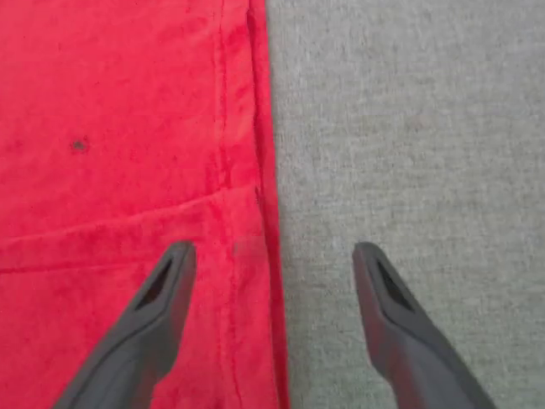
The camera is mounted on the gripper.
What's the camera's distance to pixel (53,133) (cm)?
That's 18.6 centimeters.
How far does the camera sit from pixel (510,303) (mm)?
Looks like 139 millimeters.
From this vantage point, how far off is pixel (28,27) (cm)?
21.6 centimeters or so.
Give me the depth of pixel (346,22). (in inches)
Depth: 7.4 inches.
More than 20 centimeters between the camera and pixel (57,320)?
no
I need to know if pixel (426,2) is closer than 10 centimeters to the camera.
no
